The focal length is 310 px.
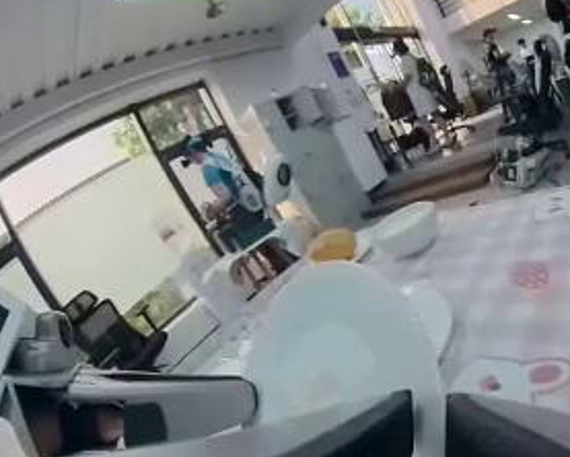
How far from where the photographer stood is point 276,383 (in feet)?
0.560

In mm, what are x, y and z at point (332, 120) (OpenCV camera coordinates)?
(562, -1444, 4111)

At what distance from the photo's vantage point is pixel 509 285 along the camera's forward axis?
22.1 cm

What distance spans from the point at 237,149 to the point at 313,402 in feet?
13.551

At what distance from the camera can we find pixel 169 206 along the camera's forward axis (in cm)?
366.4

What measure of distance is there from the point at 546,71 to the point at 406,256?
2.818m

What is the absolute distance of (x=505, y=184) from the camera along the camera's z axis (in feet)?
6.960

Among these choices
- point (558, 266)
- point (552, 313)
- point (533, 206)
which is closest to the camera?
point (552, 313)

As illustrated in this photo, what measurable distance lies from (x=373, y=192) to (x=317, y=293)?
4385 mm

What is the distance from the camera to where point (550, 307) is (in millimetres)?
167

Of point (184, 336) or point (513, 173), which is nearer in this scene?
point (513, 173)

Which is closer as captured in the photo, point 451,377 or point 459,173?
point 451,377

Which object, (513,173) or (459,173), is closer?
(513,173)

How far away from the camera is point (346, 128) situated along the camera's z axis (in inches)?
166.41

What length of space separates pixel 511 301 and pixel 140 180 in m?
3.860

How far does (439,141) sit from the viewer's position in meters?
4.130

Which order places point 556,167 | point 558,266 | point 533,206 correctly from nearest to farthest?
1. point 558,266
2. point 533,206
3. point 556,167

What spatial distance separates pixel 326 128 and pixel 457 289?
13.256 ft

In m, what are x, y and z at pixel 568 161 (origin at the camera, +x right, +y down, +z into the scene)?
(2.278, -0.626, 1.821)

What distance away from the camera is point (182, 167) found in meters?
3.843

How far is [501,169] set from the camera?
2159mm

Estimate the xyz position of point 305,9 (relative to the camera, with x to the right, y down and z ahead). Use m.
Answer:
(0.052, -2.870, 3.816)

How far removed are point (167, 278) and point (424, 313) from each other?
352.1 cm
